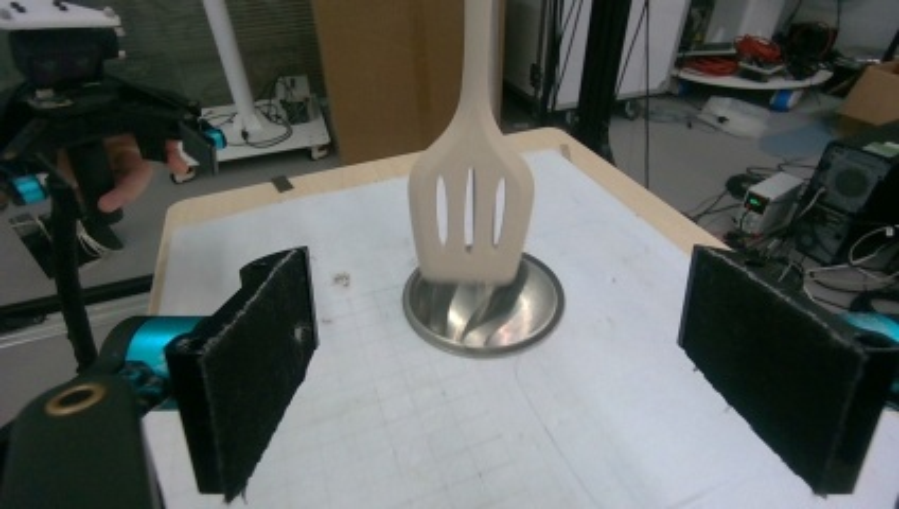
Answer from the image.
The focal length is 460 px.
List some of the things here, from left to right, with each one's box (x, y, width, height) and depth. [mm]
white metal stand: [204, 0, 127, 161], 2126 mm
brown cardboard panel: [314, 0, 150, 163], 1844 mm
white power supply box: [736, 172, 68, 63], 1494 mm
black computer speaker: [812, 142, 81, 72], 1332 mm

